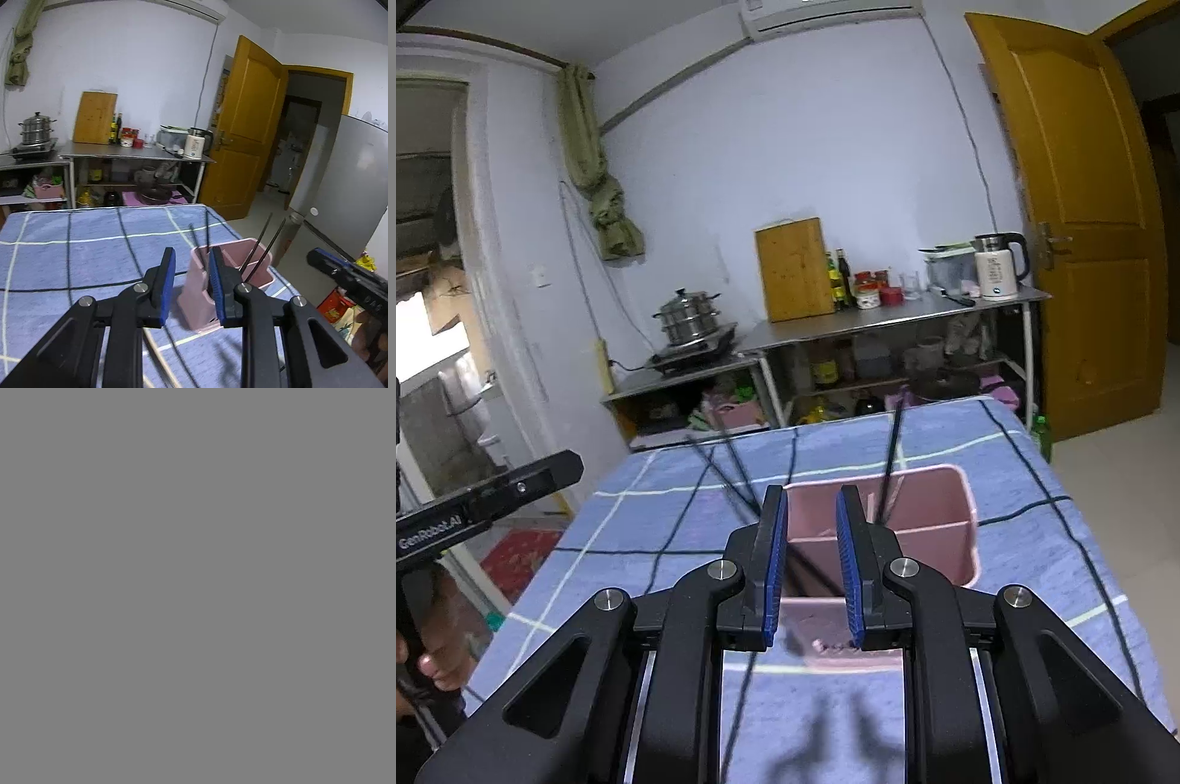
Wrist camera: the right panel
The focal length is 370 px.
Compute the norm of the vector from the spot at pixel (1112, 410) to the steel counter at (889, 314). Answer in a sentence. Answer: The distance separating the spot at pixel (1112, 410) and the steel counter at (889, 314) is roughly 1.22 meters.
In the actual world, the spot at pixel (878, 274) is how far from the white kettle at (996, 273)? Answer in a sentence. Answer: The segment joining the spot at pixel (878, 274) and the white kettle at (996, 273) has a length of 0.57 meters.
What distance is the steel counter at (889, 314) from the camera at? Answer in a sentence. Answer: From the viewpoint of this photo, the steel counter at (889, 314) is 1.31 meters away.
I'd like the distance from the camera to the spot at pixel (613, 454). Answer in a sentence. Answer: The camera sees the spot at pixel (613, 454) at a depth of 1.50 meters.
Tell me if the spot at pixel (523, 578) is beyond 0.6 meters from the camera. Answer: yep
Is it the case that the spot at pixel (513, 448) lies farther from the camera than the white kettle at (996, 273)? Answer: yep
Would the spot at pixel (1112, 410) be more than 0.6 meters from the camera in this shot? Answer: yep
